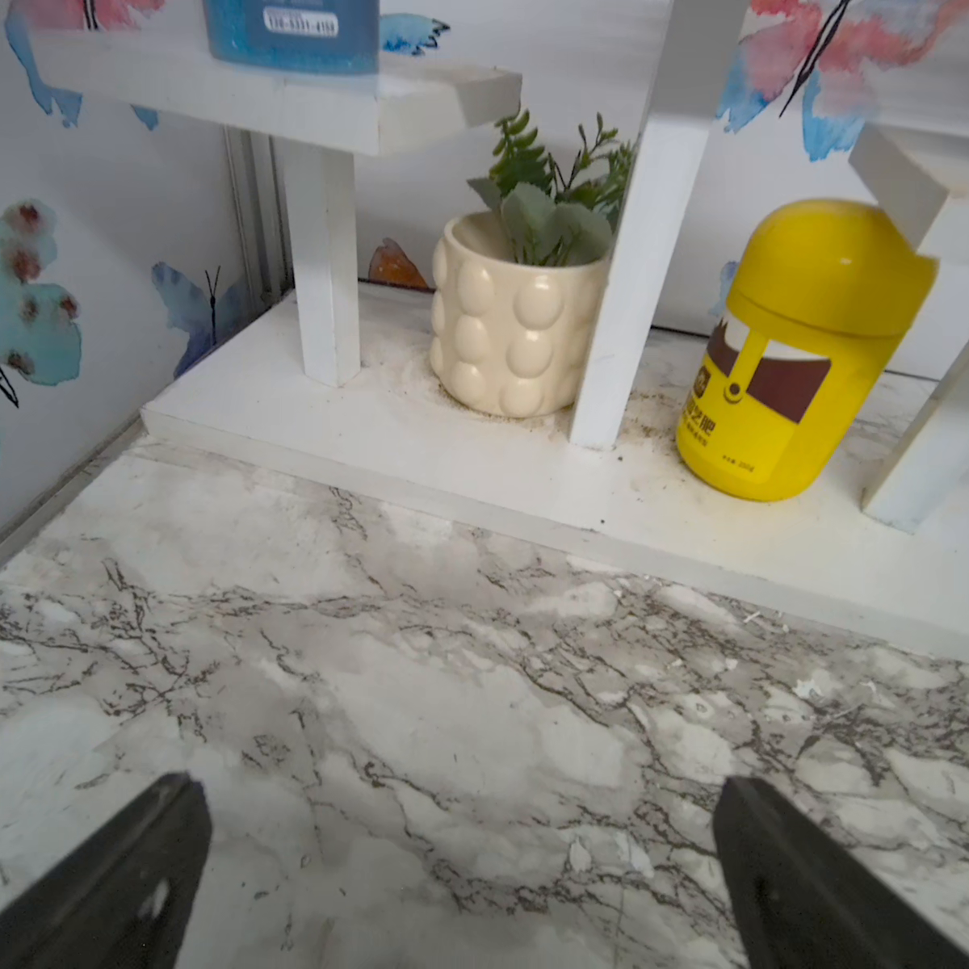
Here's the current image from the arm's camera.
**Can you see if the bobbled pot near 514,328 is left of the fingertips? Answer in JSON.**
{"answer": false}

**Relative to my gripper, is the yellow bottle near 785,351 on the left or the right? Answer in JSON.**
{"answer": "right"}

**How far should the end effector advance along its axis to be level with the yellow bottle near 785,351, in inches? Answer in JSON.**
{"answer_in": 6.6}

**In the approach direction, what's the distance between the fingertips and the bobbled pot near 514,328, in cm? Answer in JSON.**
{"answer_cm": 21.9}

